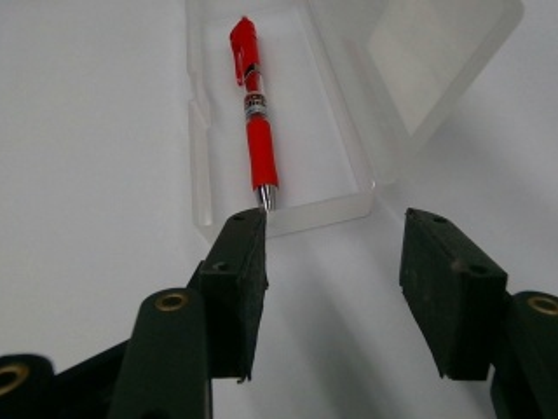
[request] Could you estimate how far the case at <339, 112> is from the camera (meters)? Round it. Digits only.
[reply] 0.19
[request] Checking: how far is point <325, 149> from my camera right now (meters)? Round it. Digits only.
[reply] 0.18
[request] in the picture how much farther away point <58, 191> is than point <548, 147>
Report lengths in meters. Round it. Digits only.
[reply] 0.03
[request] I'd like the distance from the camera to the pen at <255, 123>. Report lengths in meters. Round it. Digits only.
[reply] 0.18
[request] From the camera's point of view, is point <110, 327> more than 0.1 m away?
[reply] yep
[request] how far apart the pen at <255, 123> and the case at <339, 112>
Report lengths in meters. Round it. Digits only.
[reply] 0.04
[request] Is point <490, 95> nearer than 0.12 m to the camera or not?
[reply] nope
